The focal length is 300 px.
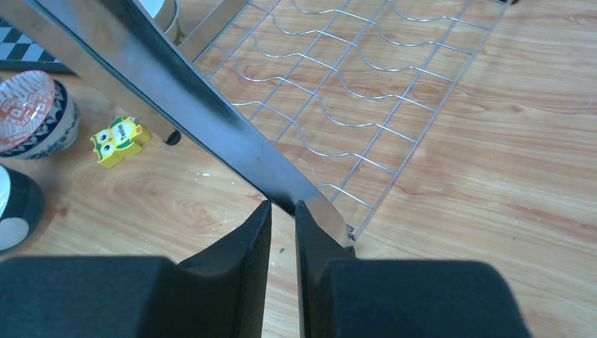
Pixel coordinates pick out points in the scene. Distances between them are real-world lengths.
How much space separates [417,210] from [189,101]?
0.259m

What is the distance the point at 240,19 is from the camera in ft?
1.498

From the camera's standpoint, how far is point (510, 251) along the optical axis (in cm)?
27.0

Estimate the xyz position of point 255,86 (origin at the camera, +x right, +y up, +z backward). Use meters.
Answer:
(-0.054, 0.106, -0.401)

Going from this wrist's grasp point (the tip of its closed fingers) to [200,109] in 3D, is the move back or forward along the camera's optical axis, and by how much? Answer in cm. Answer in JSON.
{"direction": "back", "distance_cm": 4.1}

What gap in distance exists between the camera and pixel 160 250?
0.338 m

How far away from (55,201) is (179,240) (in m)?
0.196

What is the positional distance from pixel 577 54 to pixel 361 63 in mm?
232

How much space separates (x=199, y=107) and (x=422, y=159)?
0.270 m

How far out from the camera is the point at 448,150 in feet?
1.040

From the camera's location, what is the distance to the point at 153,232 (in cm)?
34.8

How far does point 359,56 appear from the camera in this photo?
0.387 meters

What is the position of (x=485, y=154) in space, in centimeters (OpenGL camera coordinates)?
(19.4, 1.3, -30.8)

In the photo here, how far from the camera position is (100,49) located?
0.087m

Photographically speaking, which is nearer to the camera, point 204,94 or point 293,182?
point 204,94

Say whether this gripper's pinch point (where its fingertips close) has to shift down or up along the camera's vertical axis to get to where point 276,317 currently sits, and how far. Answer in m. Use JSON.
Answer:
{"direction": "down", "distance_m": 0.124}

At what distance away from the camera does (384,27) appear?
39.7 centimetres

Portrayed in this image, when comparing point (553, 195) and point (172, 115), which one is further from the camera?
point (553, 195)

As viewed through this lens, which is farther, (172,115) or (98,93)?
(98,93)

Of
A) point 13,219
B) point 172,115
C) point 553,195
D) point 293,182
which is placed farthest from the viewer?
point 13,219

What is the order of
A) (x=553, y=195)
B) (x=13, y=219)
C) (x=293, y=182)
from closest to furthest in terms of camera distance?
(x=293, y=182), (x=553, y=195), (x=13, y=219)

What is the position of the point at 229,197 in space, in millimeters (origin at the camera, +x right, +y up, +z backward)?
(-76, -35, -346)

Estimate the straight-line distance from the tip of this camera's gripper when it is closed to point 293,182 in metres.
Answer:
0.013

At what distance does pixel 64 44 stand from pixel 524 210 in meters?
0.417

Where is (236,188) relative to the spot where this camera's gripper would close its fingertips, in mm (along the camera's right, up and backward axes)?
(-63, -5, -200)

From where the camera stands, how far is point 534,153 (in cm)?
29.8

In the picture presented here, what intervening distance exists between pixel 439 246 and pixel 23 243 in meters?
0.487
